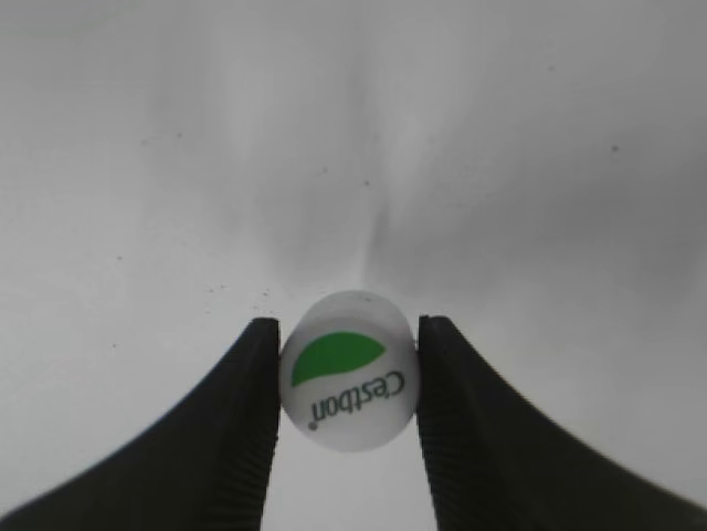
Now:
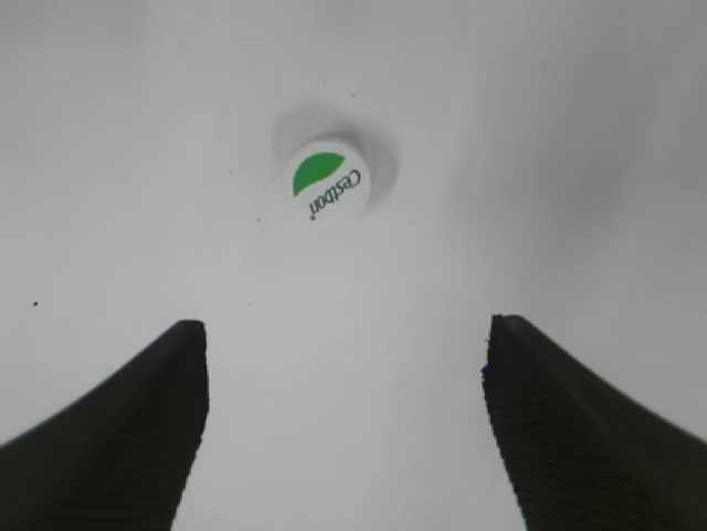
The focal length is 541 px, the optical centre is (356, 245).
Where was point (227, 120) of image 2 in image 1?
[187, 214]
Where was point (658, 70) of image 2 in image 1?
out of view
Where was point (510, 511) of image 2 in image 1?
out of view
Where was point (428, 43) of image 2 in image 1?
[469, 96]
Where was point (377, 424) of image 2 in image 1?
out of view
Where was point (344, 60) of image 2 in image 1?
[347, 125]
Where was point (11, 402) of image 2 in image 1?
out of view
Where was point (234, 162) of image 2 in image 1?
[202, 268]
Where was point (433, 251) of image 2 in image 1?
hidden
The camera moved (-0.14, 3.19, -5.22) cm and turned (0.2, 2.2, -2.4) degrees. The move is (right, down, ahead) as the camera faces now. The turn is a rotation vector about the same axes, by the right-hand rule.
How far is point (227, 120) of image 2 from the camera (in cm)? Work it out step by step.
In image 1: (187, 214)
Lens distortion: small
Corrected for the turn = (187, 214) rotated by (-0.2, -2.2, 2.4) degrees = (165, 208)
Shift in y = 208 - 120 = 88 px
Pixels from centre = 208 - 245 = -37 px
Depth = (focal length * move down - pixels from centre * move ahead) / shift = (541 * 3.19 - (-37) * (-5.22)) / 88 = (1725.79 - 193.14) / 88 = 1532.65 / 88 = 17.4 cm
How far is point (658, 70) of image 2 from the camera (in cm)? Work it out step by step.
In image 1: out of view, so can't triangulate
Depth by eye ~ 16.7 cm
